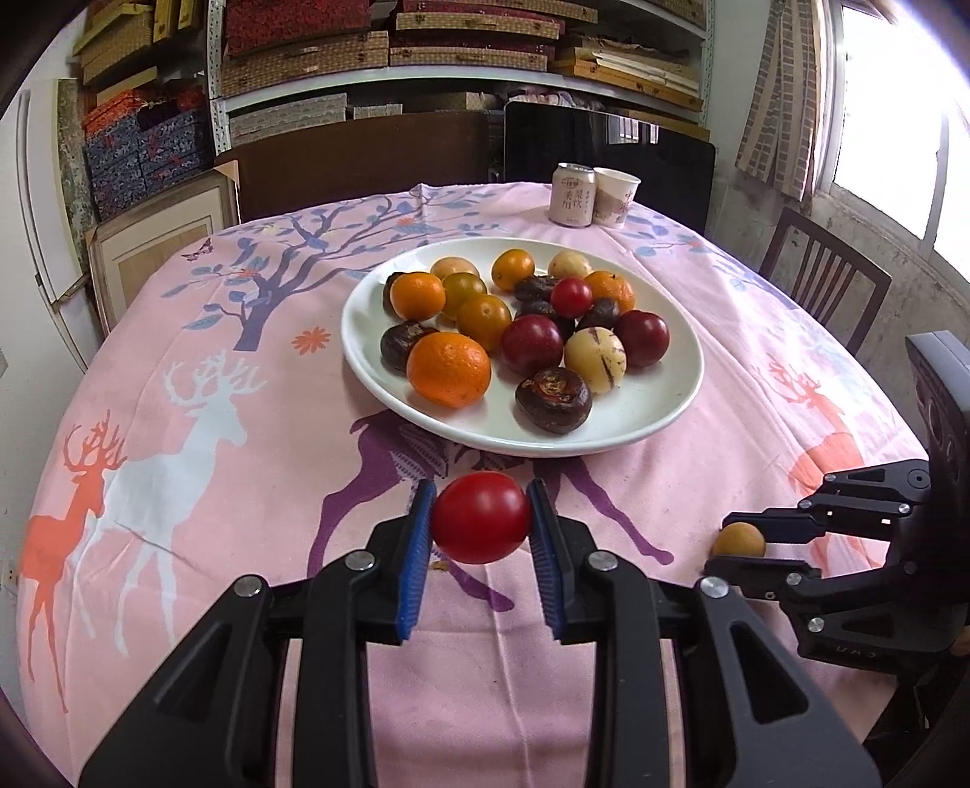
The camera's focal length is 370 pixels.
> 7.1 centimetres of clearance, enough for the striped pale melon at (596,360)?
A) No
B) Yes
B
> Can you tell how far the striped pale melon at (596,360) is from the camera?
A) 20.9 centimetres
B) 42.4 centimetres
A
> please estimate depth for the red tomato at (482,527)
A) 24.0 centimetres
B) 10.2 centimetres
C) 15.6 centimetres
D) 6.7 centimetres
B
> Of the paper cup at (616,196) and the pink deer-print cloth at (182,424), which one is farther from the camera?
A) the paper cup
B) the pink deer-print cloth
A
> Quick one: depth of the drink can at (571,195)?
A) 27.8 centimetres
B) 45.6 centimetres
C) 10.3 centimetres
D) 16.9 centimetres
B
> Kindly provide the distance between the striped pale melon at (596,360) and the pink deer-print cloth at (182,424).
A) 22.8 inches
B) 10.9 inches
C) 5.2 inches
B
